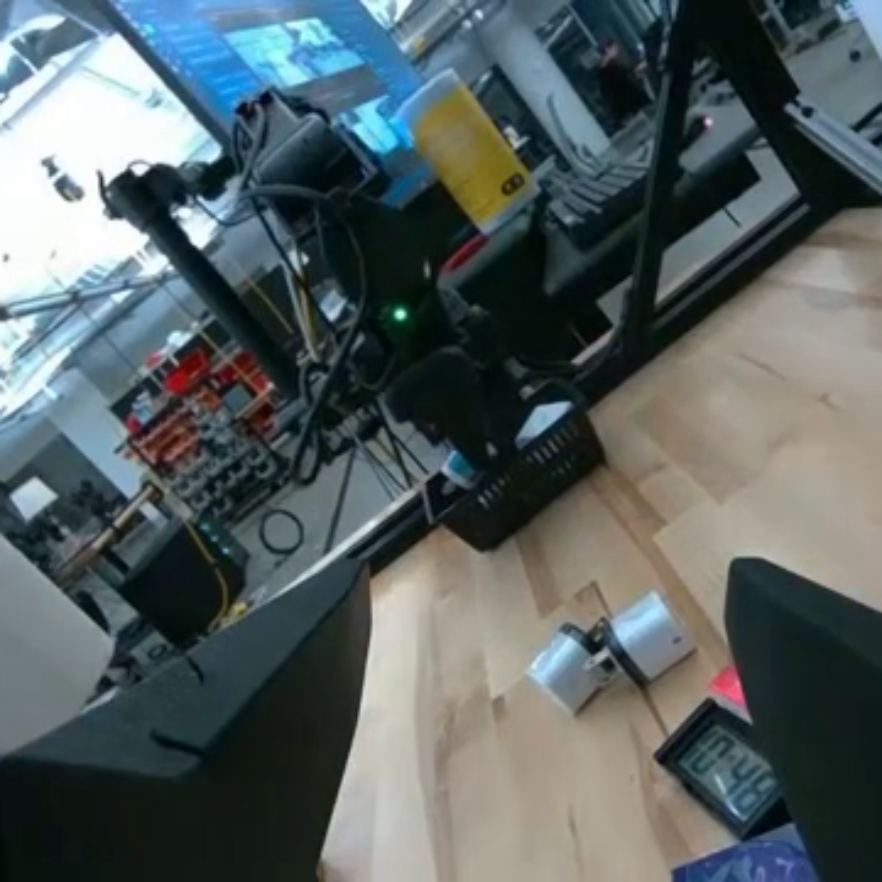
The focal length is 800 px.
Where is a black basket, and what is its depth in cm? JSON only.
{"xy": [508, 498], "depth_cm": 61.9}
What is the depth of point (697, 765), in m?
0.305
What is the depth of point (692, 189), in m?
0.980
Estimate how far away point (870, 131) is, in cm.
74.1
